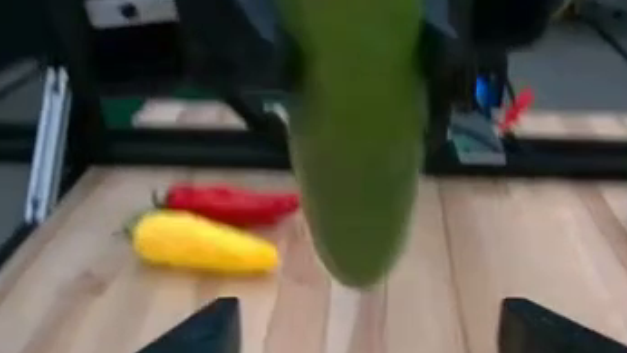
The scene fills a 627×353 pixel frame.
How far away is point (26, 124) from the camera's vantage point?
71.4 cm

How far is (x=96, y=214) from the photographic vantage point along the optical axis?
56.6 cm

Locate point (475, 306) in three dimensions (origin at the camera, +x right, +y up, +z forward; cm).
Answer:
(12.3, -9.9, 43.9)

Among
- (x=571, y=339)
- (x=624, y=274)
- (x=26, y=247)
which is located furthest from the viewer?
(x=26, y=247)

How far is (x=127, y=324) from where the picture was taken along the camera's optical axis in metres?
0.427

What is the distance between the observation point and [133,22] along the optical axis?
0.212m

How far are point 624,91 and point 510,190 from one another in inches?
111.28

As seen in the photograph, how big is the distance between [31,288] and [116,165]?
0.213 meters

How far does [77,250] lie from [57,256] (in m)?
0.016

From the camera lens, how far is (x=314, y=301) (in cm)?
44.7

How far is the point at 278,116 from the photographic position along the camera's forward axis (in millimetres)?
616

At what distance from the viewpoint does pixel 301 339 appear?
41.1cm

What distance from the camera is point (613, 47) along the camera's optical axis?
370.1 cm

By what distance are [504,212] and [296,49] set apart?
46.0 cm

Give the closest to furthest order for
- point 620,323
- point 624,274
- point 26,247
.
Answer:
point 620,323
point 624,274
point 26,247

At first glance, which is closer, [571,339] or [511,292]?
[571,339]

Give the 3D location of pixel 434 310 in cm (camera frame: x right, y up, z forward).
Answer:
(9.1, -10.1, 43.6)

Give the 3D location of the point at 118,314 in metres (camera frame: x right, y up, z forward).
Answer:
(-0.145, -0.103, 0.438)

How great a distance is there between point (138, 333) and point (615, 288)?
36.7 centimetres

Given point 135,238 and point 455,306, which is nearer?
point 455,306

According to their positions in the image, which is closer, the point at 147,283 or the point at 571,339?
the point at 571,339

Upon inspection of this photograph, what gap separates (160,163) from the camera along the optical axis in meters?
0.649

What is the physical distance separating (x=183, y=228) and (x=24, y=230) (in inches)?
6.79
